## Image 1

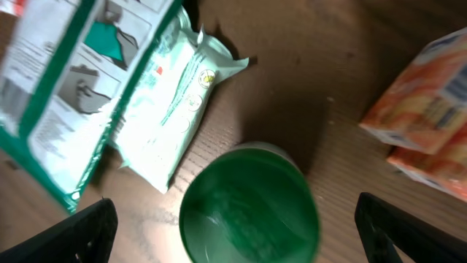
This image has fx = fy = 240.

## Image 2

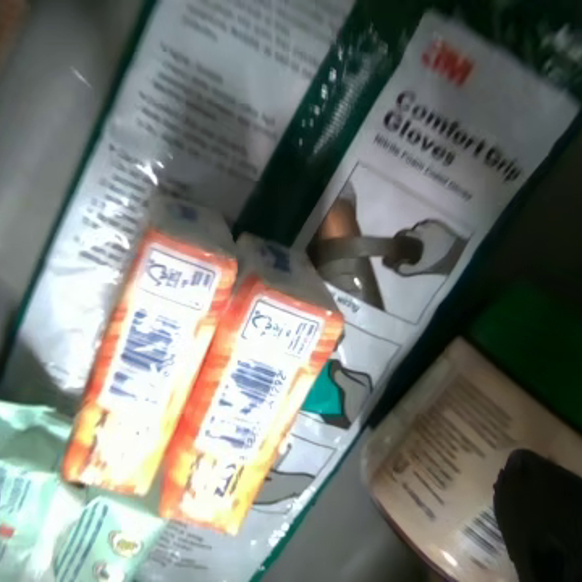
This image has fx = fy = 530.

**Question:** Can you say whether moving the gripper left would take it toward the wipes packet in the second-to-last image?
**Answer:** yes

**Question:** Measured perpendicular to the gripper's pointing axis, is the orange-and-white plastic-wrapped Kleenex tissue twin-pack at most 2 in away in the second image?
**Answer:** yes

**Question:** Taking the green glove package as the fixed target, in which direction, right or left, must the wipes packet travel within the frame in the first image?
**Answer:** left

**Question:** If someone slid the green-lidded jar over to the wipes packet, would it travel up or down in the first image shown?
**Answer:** up

